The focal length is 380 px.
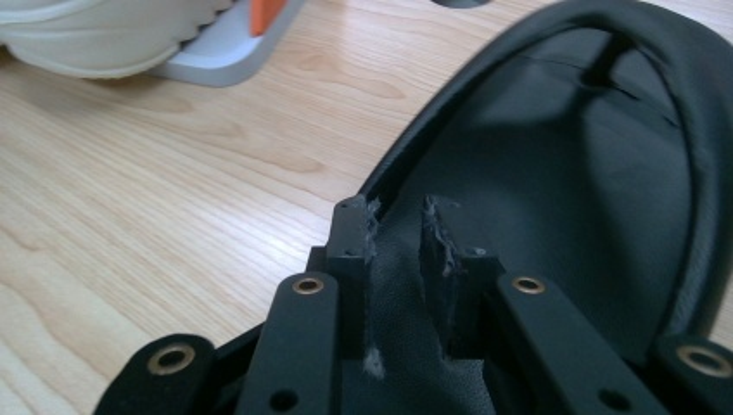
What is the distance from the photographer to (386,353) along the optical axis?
99 millimetres

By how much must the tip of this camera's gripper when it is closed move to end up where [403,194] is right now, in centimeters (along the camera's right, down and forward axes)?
(0.7, -1.2, 4.2)

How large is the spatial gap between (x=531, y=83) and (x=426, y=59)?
0.199 ft

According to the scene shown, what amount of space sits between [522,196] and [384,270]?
0.202ft

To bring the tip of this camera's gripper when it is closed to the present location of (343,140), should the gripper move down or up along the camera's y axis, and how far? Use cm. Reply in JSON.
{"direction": "up", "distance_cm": 3.8}

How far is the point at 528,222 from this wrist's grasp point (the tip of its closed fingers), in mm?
55

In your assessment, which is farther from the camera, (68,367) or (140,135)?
(140,135)

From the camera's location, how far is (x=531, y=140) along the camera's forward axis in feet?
0.506

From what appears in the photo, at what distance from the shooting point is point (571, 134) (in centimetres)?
15.5

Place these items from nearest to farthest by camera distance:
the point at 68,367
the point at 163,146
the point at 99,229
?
the point at 68,367
the point at 99,229
the point at 163,146

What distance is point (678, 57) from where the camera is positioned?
0.099 m

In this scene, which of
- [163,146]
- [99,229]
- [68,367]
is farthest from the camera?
[163,146]

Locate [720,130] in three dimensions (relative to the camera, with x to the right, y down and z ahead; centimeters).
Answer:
(8.7, -1.9, 9.2)

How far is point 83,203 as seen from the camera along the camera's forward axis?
172 mm

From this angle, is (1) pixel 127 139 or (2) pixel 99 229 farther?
(1) pixel 127 139

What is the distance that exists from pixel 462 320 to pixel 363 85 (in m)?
0.152

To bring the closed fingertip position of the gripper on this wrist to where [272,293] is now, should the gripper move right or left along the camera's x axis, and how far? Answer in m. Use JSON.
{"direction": "left", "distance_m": 0.044}

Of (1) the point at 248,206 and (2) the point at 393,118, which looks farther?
(2) the point at 393,118

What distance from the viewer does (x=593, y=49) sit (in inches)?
6.89

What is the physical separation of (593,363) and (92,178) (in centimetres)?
21.0

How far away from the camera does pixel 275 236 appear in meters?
0.156

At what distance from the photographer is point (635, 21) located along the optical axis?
0.106 m

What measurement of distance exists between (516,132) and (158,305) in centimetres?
16.0

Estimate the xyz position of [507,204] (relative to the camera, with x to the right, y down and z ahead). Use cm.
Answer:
(5.2, -0.1, 13.9)

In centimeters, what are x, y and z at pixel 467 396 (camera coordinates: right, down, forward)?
(2.5, 4.7, 9.2)

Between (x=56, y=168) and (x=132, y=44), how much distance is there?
7.2 cm

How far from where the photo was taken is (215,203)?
0.546 ft
